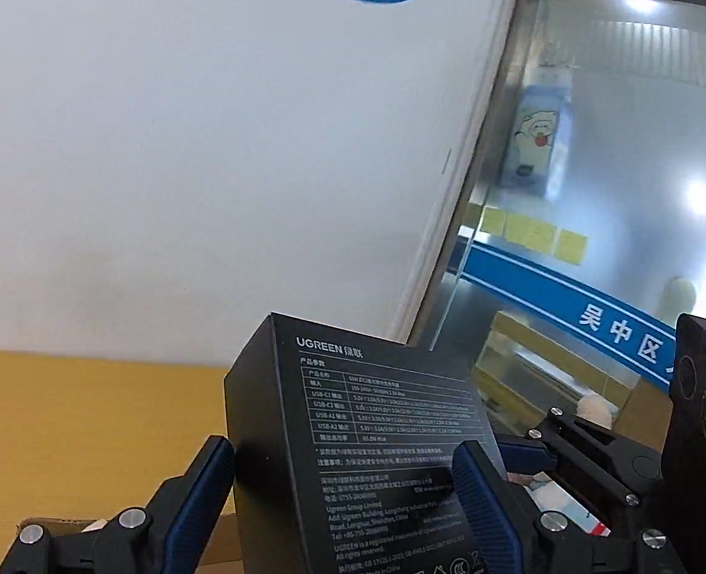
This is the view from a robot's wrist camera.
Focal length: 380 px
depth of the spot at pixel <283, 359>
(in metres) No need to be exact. 0.10 metres
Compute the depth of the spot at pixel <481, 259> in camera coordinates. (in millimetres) 967 millimetres
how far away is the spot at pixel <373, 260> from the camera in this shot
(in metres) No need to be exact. 0.92 metres
